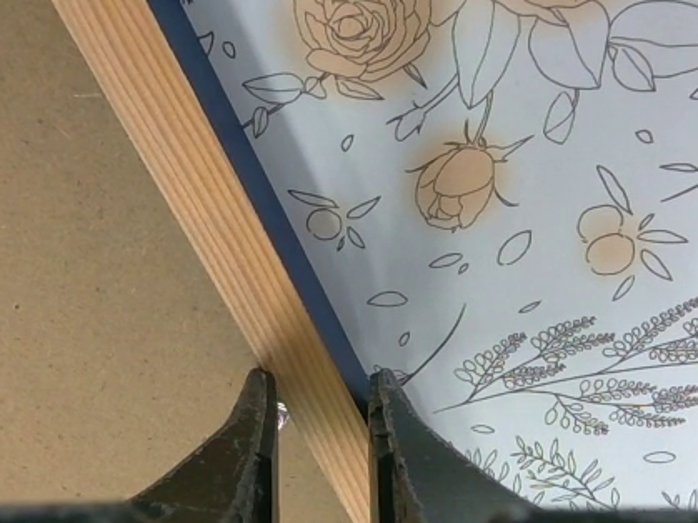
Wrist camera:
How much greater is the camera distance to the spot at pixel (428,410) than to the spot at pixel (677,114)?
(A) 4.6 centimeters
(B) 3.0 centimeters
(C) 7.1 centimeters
B
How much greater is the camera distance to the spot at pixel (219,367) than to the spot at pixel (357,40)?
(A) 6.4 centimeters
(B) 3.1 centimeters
B
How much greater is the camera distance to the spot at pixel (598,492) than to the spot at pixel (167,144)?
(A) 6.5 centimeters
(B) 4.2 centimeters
B
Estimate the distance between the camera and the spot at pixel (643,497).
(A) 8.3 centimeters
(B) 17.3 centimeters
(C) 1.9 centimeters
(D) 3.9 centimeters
B
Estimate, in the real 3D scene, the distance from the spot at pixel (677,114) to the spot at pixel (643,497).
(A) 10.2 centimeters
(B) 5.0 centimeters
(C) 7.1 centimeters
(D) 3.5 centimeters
A
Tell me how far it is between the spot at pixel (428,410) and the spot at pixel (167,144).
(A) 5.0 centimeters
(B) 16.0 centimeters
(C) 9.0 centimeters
C
